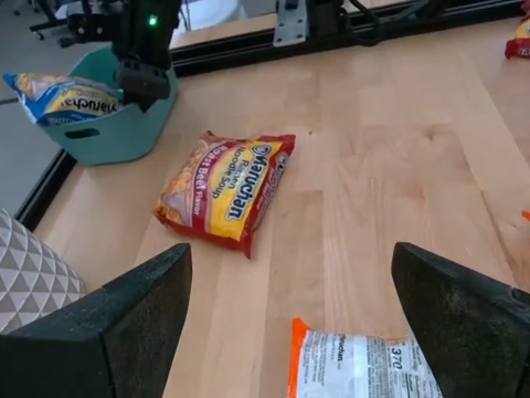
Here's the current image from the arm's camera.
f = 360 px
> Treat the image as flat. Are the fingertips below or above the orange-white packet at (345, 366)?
above
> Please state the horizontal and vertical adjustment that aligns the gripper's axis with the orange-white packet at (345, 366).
right 4.0 cm, then down 11.4 cm
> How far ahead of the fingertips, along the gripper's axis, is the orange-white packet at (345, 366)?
7.5 cm
